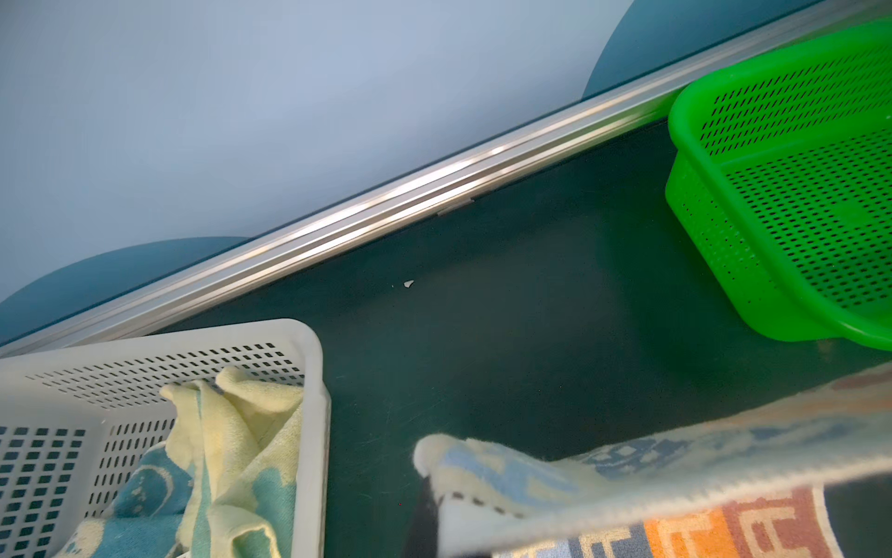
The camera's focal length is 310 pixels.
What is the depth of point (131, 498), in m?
0.270
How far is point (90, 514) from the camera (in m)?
0.314
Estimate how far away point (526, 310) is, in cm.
34.0
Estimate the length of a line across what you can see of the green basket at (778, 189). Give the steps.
Actual span ≈ 24.9 cm
Edges: (779, 50), (779, 339)
Apparent span = 339 - 50 = 289 px
